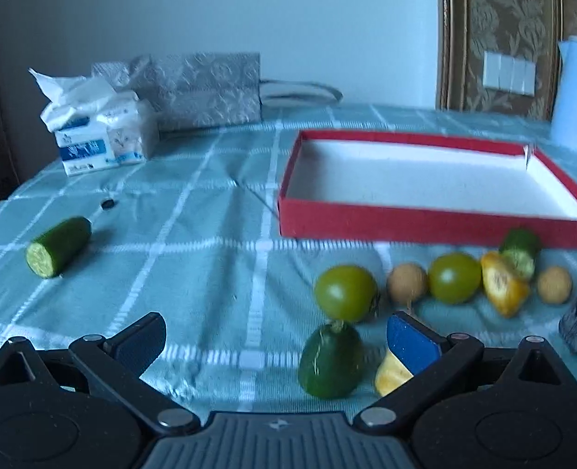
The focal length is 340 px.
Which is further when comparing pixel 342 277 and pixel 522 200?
pixel 522 200

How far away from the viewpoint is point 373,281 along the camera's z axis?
18.9 centimetres

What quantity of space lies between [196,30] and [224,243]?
68.0cm

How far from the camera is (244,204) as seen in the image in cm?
31.8

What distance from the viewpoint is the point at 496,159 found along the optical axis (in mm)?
385

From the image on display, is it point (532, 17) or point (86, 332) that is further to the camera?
point (532, 17)

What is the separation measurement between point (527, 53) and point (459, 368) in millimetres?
952

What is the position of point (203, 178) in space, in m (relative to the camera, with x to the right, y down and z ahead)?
(-0.093, -0.062, 0.371)

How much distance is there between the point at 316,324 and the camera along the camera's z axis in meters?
0.195

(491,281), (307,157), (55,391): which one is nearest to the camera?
(55,391)

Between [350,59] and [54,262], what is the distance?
75.5cm

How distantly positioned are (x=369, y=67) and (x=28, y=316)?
32.29 inches

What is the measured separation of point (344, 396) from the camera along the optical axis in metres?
0.153

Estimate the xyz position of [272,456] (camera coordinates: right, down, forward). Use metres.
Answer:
(-0.002, 0.037, 0.050)

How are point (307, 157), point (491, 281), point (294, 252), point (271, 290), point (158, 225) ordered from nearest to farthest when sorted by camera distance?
point (491, 281)
point (271, 290)
point (294, 252)
point (158, 225)
point (307, 157)

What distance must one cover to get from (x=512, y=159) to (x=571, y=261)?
20.5 centimetres

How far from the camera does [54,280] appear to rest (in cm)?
22.8

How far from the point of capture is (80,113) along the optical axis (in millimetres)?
387

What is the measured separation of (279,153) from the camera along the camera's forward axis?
0.427 m

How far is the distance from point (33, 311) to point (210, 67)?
0.445m

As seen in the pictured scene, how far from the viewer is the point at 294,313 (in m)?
0.204

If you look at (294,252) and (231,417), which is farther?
(294,252)

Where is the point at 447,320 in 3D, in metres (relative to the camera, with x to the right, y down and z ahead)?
(0.097, 0.052, 0.190)
